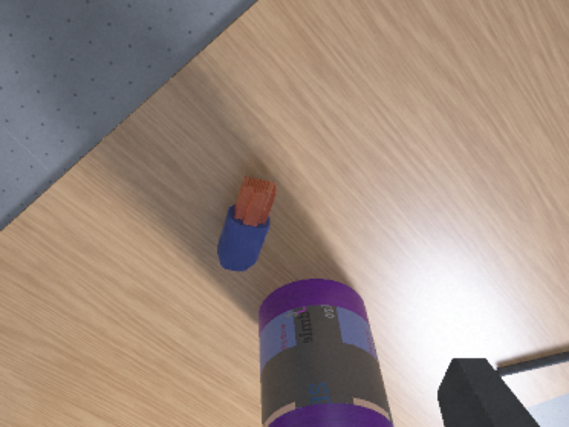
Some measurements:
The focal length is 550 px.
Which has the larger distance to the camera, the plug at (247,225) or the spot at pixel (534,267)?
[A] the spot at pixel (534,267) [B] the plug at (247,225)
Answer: [A] the spot at pixel (534,267)
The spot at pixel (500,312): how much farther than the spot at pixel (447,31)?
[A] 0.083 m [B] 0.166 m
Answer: [A] 0.083 m
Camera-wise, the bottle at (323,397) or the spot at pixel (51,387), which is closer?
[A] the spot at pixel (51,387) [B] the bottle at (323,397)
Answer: [B] the bottle at (323,397)
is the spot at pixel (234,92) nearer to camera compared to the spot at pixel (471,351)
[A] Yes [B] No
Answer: [A] Yes
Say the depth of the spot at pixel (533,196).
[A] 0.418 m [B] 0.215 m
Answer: [B] 0.215 m
